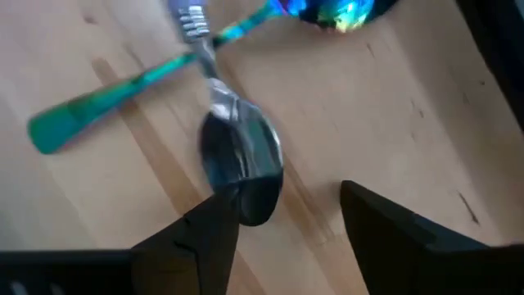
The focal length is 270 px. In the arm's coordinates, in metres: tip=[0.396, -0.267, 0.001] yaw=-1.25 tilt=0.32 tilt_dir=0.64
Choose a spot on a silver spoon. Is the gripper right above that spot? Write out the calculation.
Silver spoon: at (237, 156)
Where the gripper would land: (292, 190)
Error right in the image ≈ -0.021 m
Error up in the image ≈ 0.015 m
Image right, in the arm's axes = (cos(yaw), sin(yaw)) = (cos(-1.25), sin(-1.25)) = (0.315, -0.949)
Image up, in the arm's axes = (-sin(yaw), cos(yaw)) = (0.949, 0.315)
Move = error right · image right + error up · image up = -0.021 · (0.315, -0.949) + 0.015 · (0.949, 0.315) = (0.008, 0.025) m
Target = tip + move = (0.396, -0.267) + (0.008, 0.025) = (0.404, -0.242) m
Distance to move = √(0.008² + 0.025²) = 0.026 m
Lined up (within 0.02 m)? 0.026 ≥ 0.02, so no
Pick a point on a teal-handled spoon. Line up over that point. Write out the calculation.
Teal-handled spoon: at (123, 90)
Where the gripper would land: (292, 190)
Error right in the image ≈ -0.069 m
Error up in the image ≈ 0.042 m
Image right, in the arm's axes = (cos(yaw), sin(yaw)) = (cos(-1.25), sin(-1.25)) = (0.315, -0.949)
Image up, in the arm's axes = (-sin(yaw), cos(yaw)) = (0.949, 0.315)
Move = error right · image right + error up · image up = -0.069 · (0.315, -0.949) + 0.042 · (0.949, 0.315) = (0.018, 0.079) m
Target = tip + move = (0.396, -0.267) + (0.018, 0.079) = (0.414, -0.188) m
Distance to move = √(0.018² + 0.079²) = 0.081 m
Lined up to begin with (within 0.02 m)? 0.081 ≥ 0.02, so no
